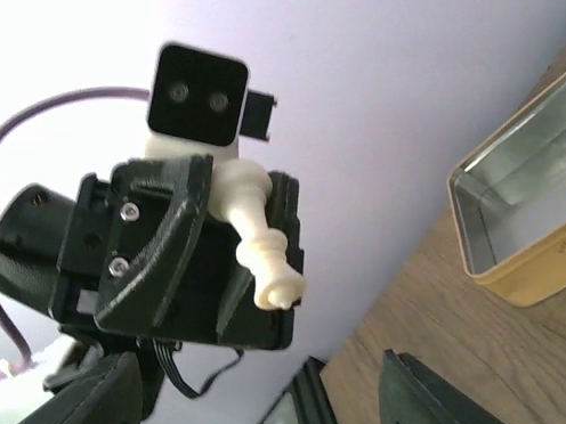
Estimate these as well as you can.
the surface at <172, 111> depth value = 0.20 m
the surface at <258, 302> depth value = 0.10 m
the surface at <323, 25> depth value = 0.62 m
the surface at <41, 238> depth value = 0.23 m
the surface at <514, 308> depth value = 0.43 m
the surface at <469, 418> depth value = 0.07 m
